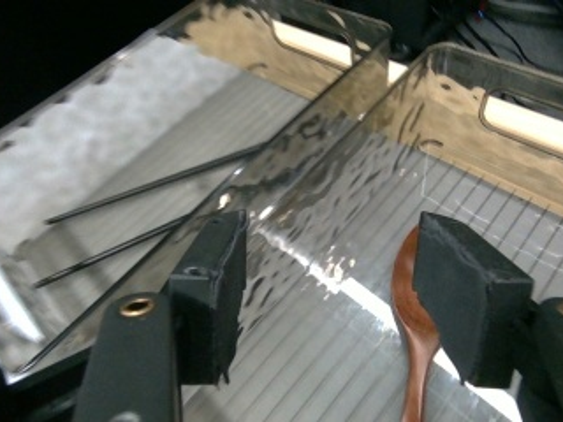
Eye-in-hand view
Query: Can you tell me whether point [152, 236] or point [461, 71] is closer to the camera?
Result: point [461, 71]
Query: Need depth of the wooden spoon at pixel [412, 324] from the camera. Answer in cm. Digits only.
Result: 18.9
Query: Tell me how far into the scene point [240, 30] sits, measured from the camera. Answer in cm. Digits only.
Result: 33.2
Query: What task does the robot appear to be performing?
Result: The robot appears to be positioning its open gripper to pick up a wooden utensil from a clear bin.
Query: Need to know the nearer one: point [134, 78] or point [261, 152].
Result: point [261, 152]
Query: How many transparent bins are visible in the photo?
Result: Two transparent bins are visible.
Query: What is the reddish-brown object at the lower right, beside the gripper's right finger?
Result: It is a wooden spoon.
